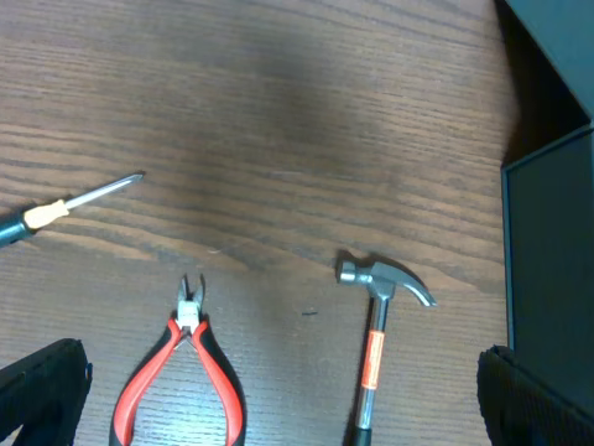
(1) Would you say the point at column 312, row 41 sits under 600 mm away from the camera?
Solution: Yep.
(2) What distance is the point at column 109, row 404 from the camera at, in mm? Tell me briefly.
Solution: That's 240 mm.
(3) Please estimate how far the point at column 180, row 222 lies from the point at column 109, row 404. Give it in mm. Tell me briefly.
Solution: ~120 mm
